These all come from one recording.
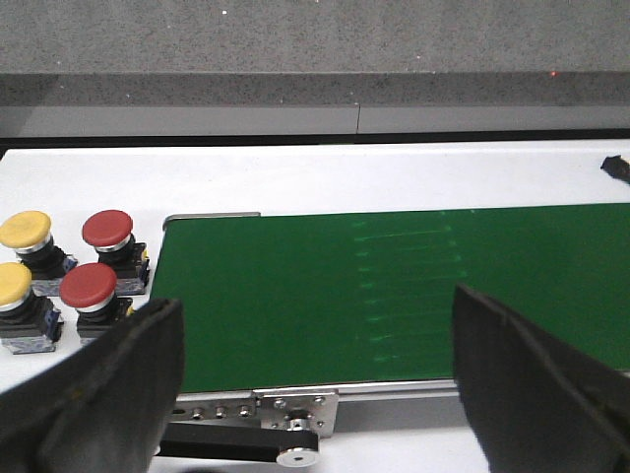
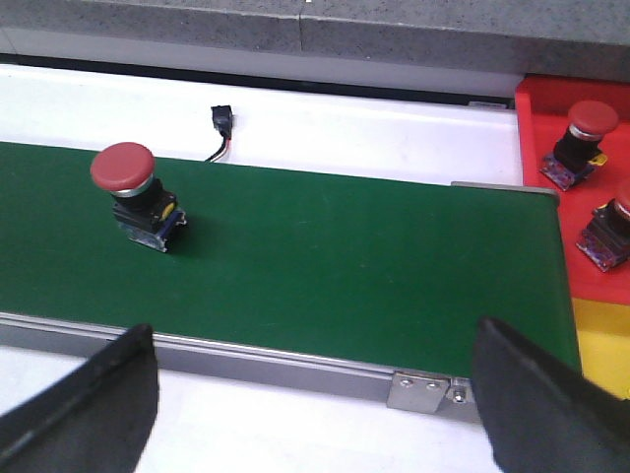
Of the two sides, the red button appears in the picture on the left.
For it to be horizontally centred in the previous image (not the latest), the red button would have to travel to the right.
